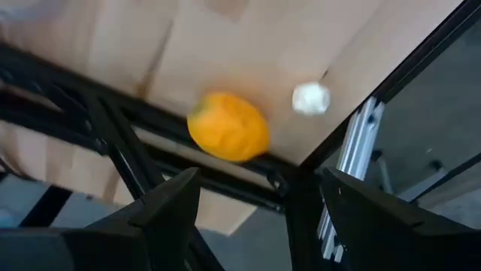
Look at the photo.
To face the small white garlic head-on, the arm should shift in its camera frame up.
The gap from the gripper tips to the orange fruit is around 95 mm.
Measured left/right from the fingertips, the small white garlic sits 51 mm right.
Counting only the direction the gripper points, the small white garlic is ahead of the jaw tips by 117 mm.
